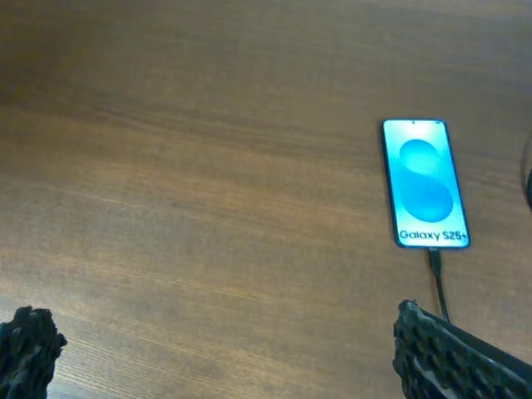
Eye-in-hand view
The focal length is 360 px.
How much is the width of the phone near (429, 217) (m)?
0.078 meters

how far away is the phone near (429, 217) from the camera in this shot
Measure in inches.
15.2 inches

